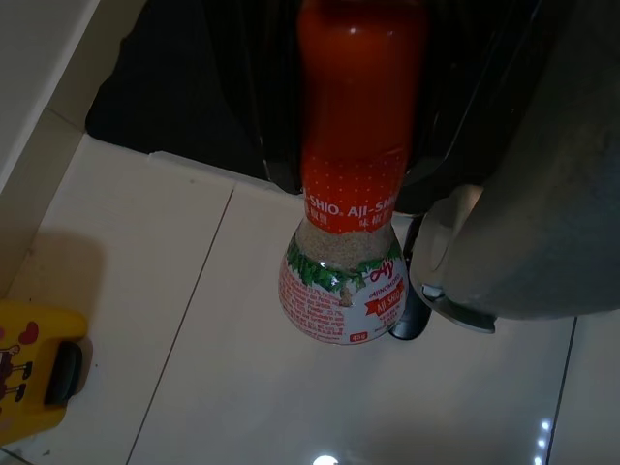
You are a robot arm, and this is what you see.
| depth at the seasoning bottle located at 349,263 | 10.2 cm |
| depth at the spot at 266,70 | 6.2 cm |
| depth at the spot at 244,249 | 60.5 cm |
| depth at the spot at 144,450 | 55.6 cm |
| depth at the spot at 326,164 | 7.8 cm |
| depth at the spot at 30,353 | 48.8 cm |
